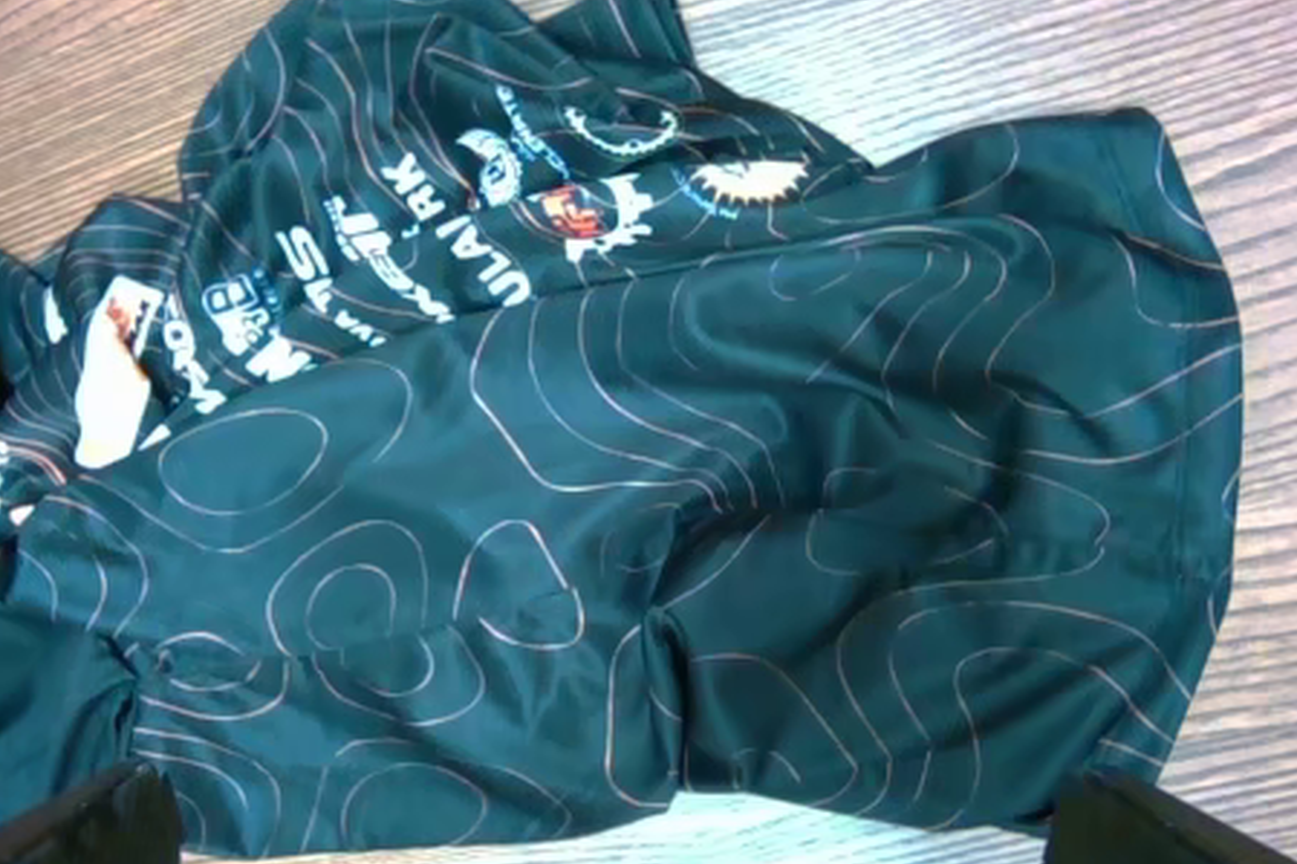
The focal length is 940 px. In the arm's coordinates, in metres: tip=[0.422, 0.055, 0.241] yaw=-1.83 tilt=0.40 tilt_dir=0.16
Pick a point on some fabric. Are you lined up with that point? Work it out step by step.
Fabric: pixel (599, 455)
Going straight down, the gripper lands at: (730, 535)
Error right in the picture ≈ -0.047 m
Error up in the picture ≈ 0.026 m
Picture right, in the arm's axes = (cos(yaw), sin(yaw)) = (cos(-1.83), sin(-1.83)) = (-0.256, -0.967)
Picture up, in the arm's axes = (-sin(yaw), cos(yaw)) = (0.967, -0.256)
Move = error right × picture right + error up × picture up = -0.047 × (-0.256, -0.967) + 0.026 × (0.967, -0.256) = (0.037, 0.039) m
Target = tip + move = (0.422, 0.055) + (0.037, 0.039) = (0.459, 0.094) m
Distance to move = √(0.037² + 0.039²) = 0.054 m
Lined up (within 0.02 m)? 0.054 ≥ 0.02, so no
